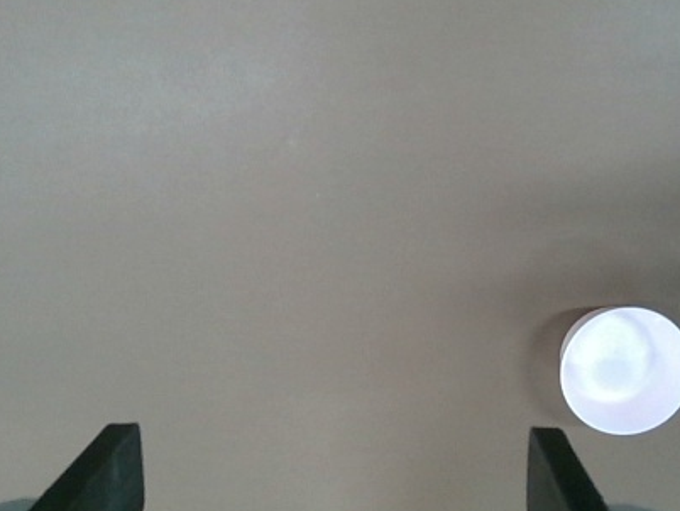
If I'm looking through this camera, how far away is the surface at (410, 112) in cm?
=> 58.9 cm
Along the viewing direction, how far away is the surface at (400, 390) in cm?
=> 64.0 cm
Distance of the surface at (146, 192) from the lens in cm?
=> 62.1 cm
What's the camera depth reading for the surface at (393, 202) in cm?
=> 60.6 cm
